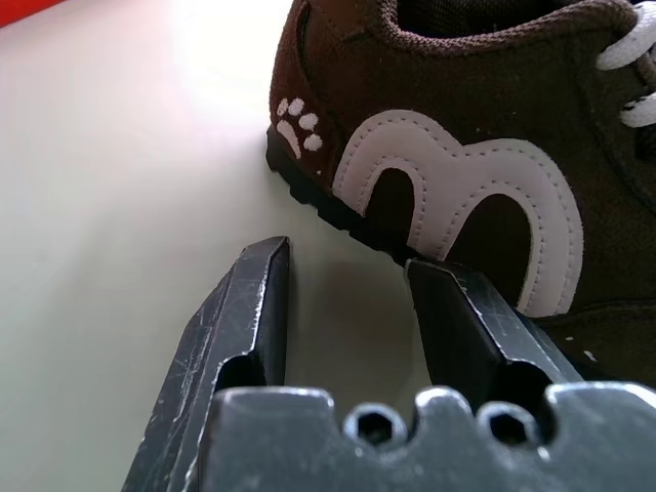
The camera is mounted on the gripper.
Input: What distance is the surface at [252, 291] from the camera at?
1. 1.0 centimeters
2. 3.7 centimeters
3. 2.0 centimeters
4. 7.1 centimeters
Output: 4
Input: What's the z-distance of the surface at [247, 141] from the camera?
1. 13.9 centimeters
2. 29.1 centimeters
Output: 1
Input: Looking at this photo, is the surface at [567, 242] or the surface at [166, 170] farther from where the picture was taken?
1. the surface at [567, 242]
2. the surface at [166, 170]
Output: 2
